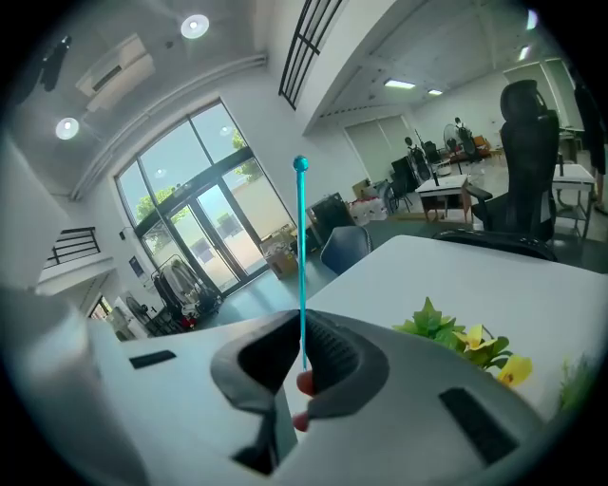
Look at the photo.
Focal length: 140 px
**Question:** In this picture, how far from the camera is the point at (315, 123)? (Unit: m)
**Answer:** That's 2.833 meters.

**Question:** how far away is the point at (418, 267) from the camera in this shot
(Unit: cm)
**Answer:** Roughly 33.7 centimeters from the viewpoint.

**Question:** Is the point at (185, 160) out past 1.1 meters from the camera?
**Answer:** yes

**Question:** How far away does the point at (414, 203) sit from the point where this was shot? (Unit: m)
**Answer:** Its depth is about 2.611 meters.

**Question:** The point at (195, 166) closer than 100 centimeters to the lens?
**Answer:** no

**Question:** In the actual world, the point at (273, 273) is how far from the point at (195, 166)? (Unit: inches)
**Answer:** 117.4 inches

